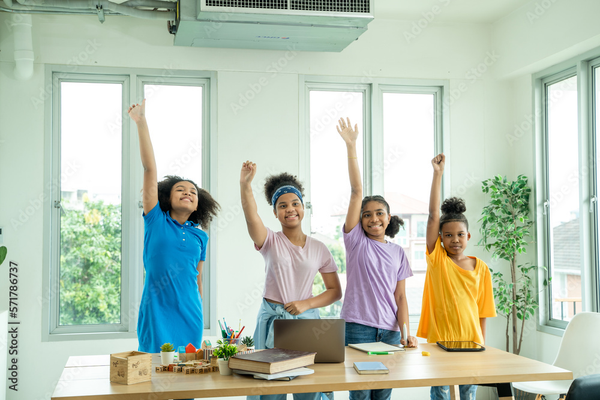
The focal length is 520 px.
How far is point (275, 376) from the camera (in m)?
1.71
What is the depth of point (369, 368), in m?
1.80
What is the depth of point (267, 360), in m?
1.75
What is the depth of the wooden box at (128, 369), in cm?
169.3
